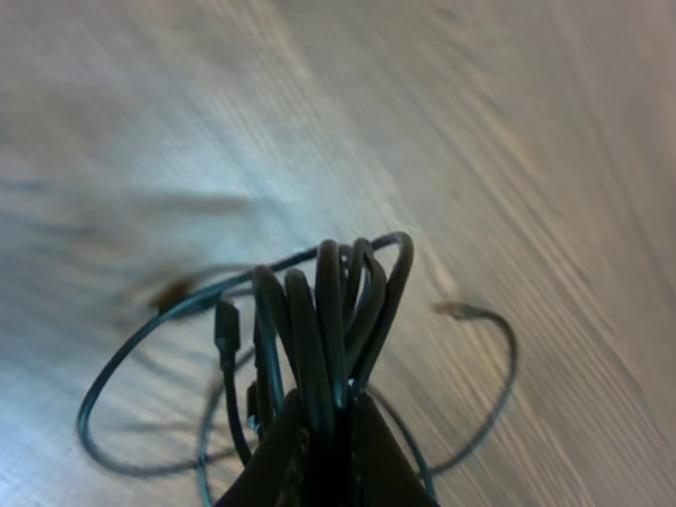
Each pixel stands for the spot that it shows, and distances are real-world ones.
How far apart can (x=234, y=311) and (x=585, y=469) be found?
0.408 metres

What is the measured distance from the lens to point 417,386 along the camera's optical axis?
1.165 ft

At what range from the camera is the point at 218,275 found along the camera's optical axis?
27.8 cm

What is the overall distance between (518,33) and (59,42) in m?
0.320

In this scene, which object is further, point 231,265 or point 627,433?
point 627,433

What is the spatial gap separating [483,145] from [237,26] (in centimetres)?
20.1

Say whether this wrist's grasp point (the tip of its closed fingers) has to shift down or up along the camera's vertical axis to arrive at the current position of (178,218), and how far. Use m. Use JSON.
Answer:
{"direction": "up", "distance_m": 0.054}

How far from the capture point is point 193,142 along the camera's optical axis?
0.864ft

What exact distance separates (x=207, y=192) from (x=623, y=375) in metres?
0.455

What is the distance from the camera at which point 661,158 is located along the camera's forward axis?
46.1cm

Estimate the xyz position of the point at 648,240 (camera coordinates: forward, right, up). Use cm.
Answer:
(46.6, 31.9, 1.4)

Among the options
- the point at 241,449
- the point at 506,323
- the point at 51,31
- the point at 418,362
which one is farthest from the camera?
the point at 506,323

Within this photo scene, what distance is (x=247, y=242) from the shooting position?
0.284 m

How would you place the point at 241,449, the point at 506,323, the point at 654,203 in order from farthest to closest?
the point at 654,203 > the point at 506,323 > the point at 241,449

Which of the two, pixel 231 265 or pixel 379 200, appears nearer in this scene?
pixel 231 265

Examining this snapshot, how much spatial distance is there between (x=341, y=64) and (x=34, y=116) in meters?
0.178

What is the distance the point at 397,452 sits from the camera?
0.068 meters

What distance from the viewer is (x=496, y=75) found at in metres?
0.356

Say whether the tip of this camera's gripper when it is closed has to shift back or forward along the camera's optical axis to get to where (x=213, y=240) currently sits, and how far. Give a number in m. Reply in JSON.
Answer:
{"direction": "forward", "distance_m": 0.179}

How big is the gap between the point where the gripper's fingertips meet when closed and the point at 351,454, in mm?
24

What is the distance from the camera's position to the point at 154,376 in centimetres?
26.9

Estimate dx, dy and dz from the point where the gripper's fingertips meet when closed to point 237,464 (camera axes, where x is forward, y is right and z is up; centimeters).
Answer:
(20.2, -6.5, -10.4)

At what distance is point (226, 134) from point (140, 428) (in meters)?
0.181

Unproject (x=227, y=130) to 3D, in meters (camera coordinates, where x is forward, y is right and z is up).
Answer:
(0.271, -0.065, 0.073)

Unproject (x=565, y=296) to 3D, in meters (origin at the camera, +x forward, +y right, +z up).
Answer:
(0.419, 0.209, -0.040)

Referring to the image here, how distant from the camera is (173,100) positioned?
0.256m

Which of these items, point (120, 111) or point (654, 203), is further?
point (654, 203)
